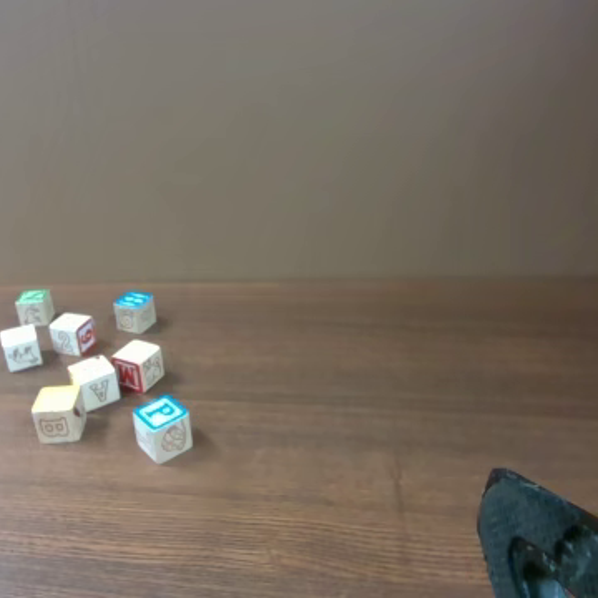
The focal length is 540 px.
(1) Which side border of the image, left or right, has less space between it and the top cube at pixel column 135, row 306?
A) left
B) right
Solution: A) left
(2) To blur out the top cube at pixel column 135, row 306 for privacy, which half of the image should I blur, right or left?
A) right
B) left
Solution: B) left
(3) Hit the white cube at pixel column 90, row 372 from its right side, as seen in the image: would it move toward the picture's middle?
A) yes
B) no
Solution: B) no
